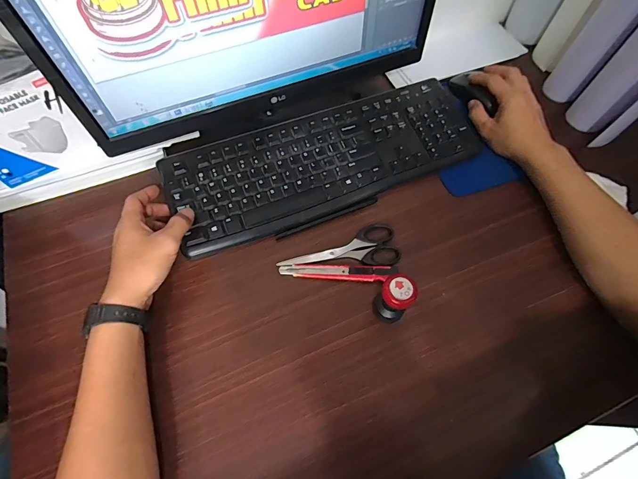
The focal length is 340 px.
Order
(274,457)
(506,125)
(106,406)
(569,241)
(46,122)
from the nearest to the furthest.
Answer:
(106,406) < (274,457) < (46,122) < (569,241) < (506,125)

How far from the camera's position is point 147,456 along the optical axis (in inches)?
12.21

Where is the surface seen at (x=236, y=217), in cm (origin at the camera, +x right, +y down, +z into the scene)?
(-10.6, -2.8, 44.1)

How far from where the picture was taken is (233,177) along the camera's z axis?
459mm

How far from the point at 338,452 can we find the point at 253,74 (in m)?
0.431

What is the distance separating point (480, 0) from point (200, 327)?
754mm

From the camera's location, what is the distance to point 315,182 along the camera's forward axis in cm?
46.2

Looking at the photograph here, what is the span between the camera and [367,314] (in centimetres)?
40.4

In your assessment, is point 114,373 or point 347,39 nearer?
point 114,373

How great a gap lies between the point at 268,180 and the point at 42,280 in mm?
308

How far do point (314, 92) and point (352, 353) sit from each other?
0.383 m

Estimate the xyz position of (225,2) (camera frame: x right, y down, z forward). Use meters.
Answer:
(-0.090, -0.230, 0.332)

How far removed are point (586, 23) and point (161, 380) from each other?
737 mm

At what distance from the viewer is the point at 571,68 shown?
1.751ft

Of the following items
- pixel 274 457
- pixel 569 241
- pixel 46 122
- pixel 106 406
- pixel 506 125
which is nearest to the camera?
pixel 106 406

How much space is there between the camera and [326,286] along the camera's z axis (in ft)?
1.366

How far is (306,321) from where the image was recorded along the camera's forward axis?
0.397m

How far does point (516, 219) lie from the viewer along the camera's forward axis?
462mm

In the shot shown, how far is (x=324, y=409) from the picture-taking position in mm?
367

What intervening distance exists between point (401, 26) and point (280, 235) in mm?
311

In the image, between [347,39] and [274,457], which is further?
[347,39]

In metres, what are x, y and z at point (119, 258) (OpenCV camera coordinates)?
(-0.207, 0.020, 0.355)

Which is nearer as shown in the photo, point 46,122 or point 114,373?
point 114,373
